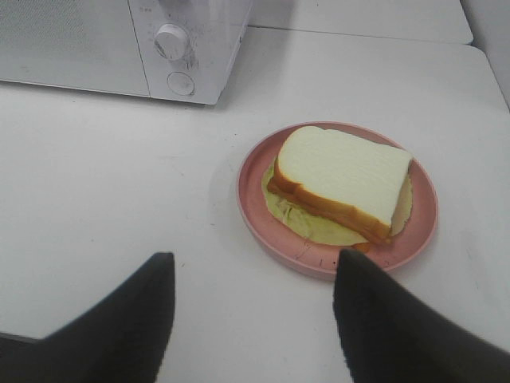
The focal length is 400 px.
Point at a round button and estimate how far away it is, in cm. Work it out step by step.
Pixel: (181, 84)
Endpoints: (167, 83), (194, 83)
Apparent size = 194 - 167 = 27 px
Real size ≈ 3.5 cm
Distance = focal length × real size / apparent size = 400 × 3.5 / 27 = 51.9 cm
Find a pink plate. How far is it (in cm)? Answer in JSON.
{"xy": [315, 259], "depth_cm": 38.1}
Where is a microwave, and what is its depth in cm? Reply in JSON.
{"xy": [167, 49], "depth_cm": 45.9}
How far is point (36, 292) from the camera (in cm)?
37.1
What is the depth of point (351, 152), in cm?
42.4
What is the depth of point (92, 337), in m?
0.073
